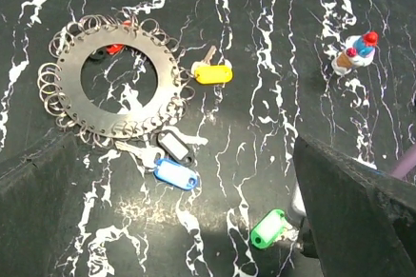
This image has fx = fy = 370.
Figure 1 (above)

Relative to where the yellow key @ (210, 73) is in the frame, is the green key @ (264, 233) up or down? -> Down.
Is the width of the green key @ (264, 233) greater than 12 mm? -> Yes.
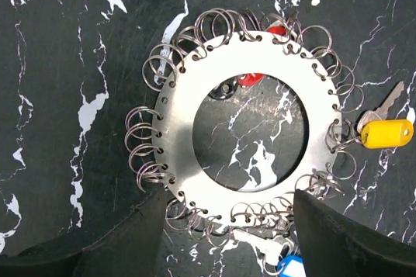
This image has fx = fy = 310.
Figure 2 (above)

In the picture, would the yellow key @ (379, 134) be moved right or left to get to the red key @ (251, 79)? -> Left.
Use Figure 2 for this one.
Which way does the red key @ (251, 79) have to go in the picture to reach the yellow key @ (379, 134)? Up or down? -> Down.
